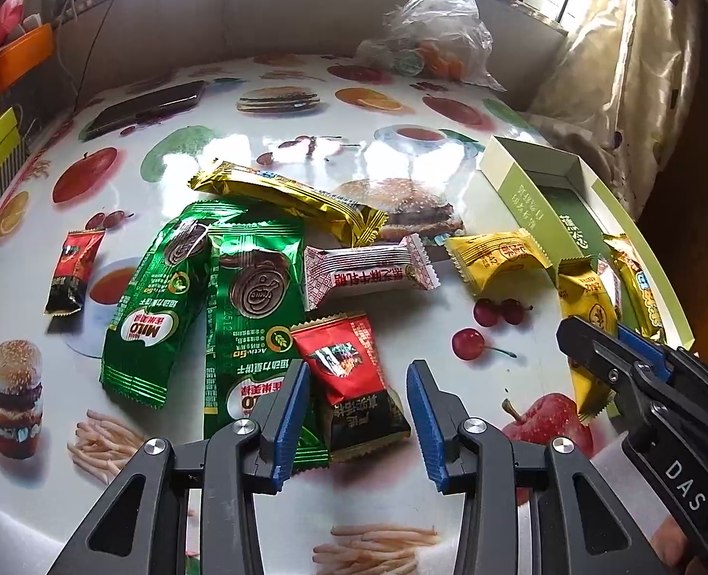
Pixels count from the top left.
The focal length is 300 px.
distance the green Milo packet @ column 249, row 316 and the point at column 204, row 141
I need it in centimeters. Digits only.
19.5
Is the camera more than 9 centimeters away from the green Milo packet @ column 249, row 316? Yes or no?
Yes.
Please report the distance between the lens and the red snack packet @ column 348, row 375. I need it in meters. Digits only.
0.123
